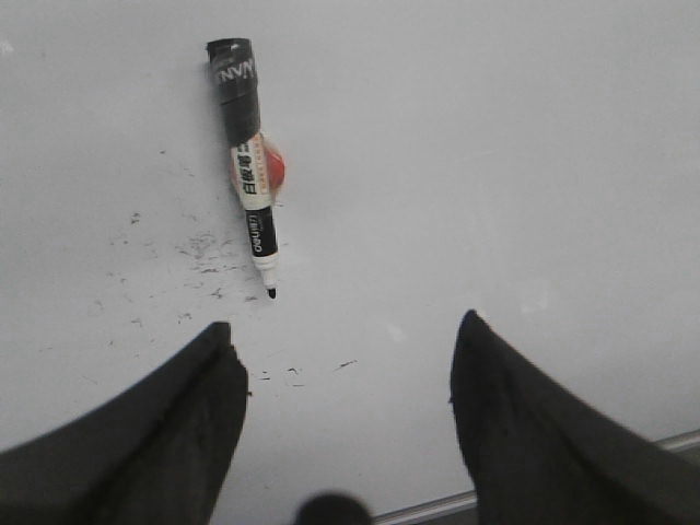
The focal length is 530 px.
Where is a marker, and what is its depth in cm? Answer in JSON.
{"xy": [232, 60], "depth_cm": 24.6}
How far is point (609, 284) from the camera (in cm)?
36.5
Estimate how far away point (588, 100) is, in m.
0.311
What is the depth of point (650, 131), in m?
0.325
